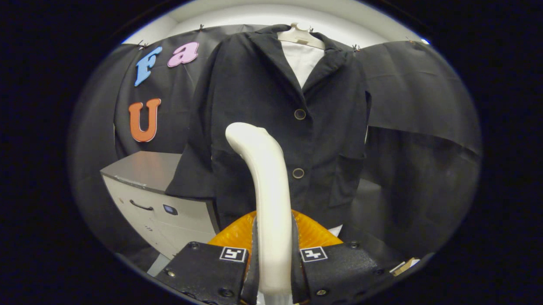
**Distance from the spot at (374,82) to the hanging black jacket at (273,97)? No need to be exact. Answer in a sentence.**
The spot at (374,82) lies at a distance from the hanging black jacket at (273,97) of about 791 mm.

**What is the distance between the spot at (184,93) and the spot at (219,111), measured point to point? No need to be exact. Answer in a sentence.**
The actual distance between the spot at (184,93) and the spot at (219,111) is close to 554 mm.

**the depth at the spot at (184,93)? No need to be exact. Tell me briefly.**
The depth of the spot at (184,93) is 567 mm.

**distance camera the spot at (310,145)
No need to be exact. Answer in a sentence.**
The spot at (310,145) has a depth from the camera of 257 mm.

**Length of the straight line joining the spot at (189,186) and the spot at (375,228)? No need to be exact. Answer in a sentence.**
The segment joining the spot at (189,186) and the spot at (375,228) has a length of 1000 mm.

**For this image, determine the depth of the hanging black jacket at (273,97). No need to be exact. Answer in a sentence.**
The hanging black jacket at (273,97) lies at roughly 244 mm from the camera.

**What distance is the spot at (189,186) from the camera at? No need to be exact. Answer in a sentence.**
The distance from the camera to the spot at (189,186) is 252 mm.

